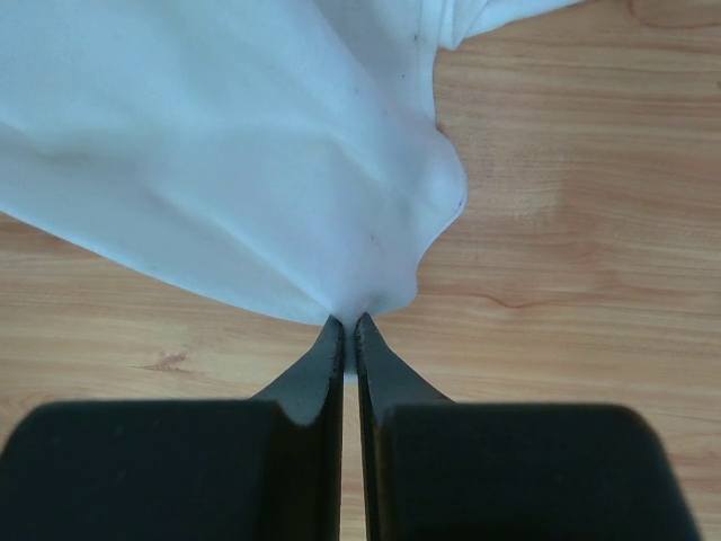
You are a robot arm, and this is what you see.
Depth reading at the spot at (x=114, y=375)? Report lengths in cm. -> 21.3
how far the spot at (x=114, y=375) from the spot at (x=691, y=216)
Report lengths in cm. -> 26.1
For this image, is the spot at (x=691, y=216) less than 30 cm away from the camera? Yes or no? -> yes
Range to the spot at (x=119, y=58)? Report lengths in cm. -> 14.5
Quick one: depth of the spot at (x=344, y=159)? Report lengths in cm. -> 15.7
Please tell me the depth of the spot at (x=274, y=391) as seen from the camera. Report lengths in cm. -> 8.4
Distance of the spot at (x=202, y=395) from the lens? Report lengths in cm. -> 21.6
